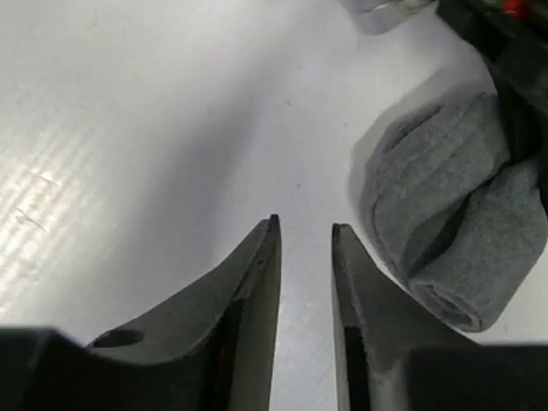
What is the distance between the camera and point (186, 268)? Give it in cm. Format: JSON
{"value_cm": 23.2}
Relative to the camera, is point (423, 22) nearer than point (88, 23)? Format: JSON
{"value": false}
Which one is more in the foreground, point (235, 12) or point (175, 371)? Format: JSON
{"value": "point (175, 371)"}
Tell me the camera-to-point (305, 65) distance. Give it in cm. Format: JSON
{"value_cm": 23.9}
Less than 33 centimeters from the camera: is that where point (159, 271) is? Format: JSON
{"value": true}
